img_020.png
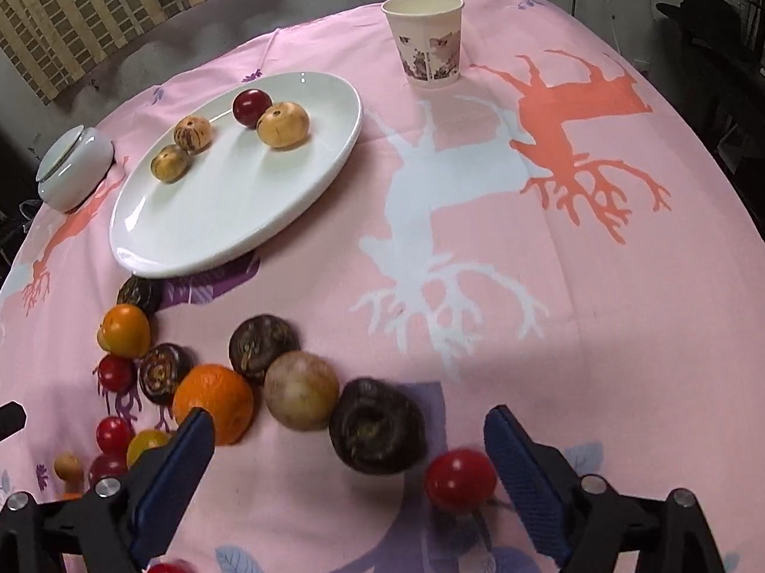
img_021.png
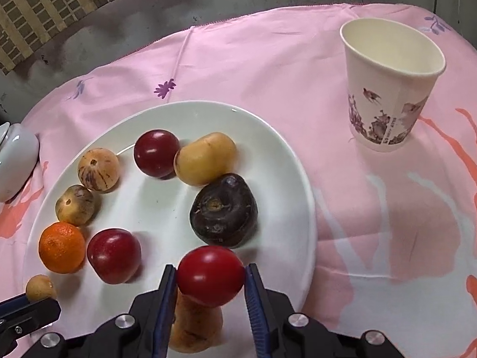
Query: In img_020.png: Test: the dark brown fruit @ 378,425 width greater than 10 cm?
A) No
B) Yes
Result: A
